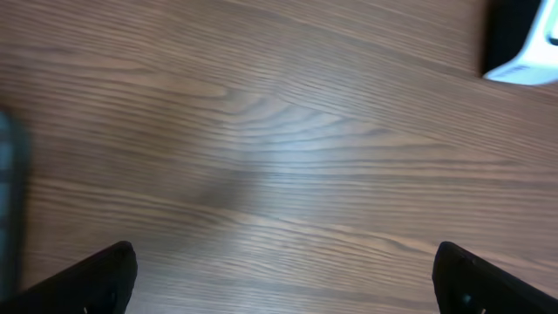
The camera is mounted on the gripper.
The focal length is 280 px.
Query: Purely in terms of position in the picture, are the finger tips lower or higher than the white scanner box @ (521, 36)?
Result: lower
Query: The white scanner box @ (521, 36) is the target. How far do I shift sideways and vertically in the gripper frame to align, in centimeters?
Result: right 25.4 cm, up 5.7 cm
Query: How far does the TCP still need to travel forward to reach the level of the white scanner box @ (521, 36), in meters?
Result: roughly 0.251 m
